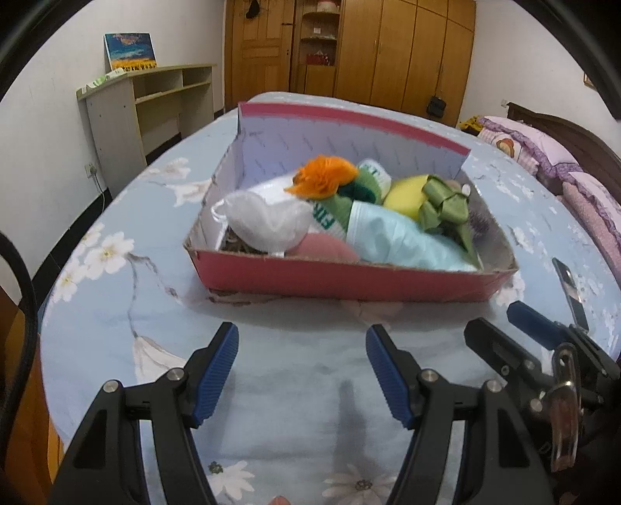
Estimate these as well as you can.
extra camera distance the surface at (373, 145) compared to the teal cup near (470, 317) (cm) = not visible
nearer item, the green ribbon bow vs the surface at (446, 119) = green ribbon bow
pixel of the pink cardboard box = (341, 281)
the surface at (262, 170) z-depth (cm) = 26.7
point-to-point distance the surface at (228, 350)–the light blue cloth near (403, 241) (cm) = 14.8
